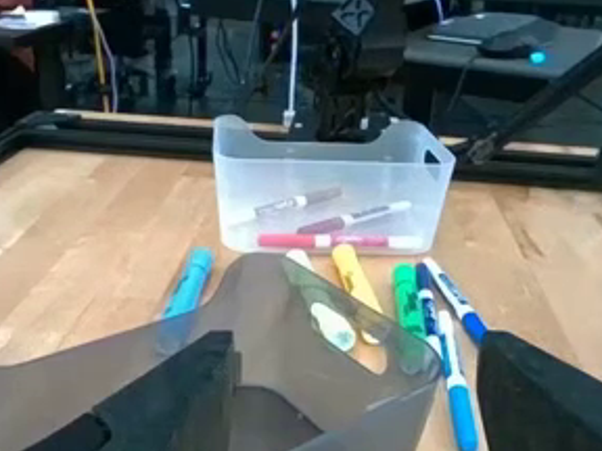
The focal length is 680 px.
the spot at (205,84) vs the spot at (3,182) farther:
The spot at (205,84).
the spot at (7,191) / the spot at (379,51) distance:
389 millimeters.
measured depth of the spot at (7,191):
640 millimeters.
